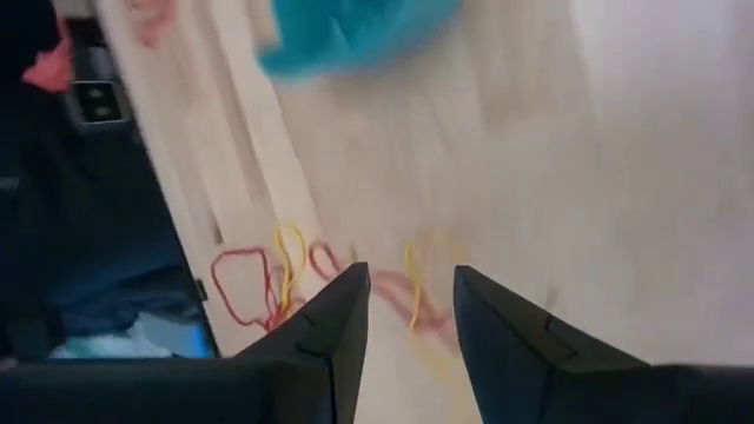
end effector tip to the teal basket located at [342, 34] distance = 17.0 centimeters
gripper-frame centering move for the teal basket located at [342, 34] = 3.1 centimeters to the left, 7.7 centimeters up
